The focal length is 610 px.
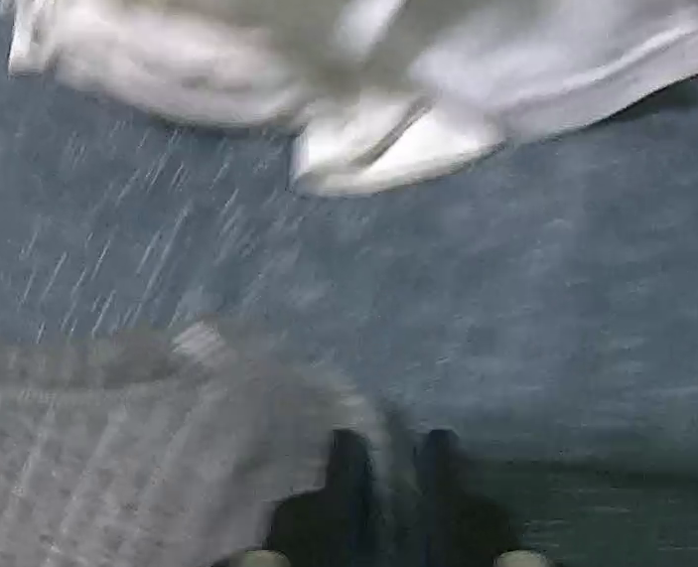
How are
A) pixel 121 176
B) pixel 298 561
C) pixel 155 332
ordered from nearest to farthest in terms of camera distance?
pixel 298 561 < pixel 155 332 < pixel 121 176

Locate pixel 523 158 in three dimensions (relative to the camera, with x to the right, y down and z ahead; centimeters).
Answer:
(5.7, -4.1, 19.0)

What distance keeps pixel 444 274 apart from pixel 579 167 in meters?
0.062

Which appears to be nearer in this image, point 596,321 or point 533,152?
point 596,321

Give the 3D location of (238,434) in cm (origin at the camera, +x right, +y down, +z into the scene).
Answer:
(-2.7, 3.6, 14.2)

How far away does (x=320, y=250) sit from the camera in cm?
17.7

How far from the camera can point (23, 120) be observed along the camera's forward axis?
21.5 centimetres

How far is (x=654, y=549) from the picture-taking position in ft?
0.415

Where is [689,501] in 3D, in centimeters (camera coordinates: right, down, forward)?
(8.7, 5.6, 13.1)

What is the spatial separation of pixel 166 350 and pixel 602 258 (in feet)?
0.420

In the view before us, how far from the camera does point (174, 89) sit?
199mm

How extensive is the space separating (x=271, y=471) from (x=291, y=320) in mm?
44

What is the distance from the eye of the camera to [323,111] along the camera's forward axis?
0.193m

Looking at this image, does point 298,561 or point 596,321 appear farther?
point 596,321

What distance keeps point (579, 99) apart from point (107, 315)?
0.166 meters

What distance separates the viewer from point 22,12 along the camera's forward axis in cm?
23.5

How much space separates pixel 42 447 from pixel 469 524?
4.47 inches

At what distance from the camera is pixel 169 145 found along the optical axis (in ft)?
0.666

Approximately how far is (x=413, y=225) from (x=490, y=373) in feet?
0.168

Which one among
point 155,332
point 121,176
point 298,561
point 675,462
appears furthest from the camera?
point 121,176

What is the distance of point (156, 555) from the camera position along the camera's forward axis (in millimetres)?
127

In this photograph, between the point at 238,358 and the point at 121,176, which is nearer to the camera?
the point at 238,358

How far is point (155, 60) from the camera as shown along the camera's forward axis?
0.626ft
